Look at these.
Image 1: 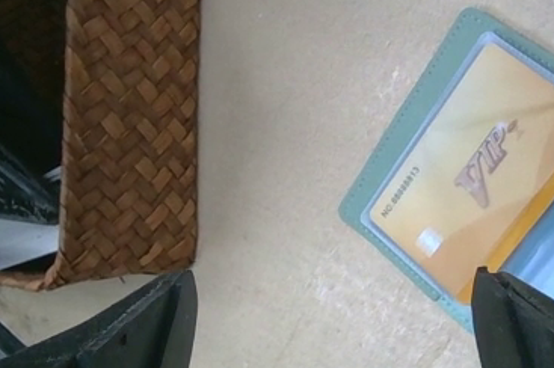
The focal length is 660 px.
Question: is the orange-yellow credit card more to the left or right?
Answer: right

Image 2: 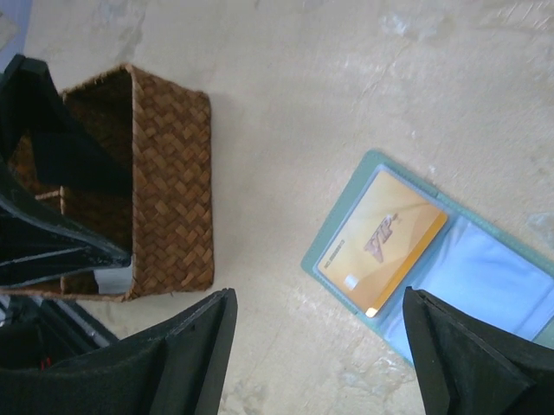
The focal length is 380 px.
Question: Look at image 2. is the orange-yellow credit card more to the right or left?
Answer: right

